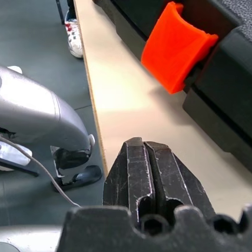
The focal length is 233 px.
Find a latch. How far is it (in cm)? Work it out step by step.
Pixel: (177, 48)
Endpoints: (153, 76), (191, 24)
Size in the image = √((191 - 153)² + (76 - 24)²) = 64 px
Real size ≈ 3.5 cm
Distance from the camera = focal length · real size / size in the image = 233 · 3.5 / 64 = 12.7 cm
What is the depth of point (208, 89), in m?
0.121
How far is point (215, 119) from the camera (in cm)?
12.9
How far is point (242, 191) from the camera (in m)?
0.123
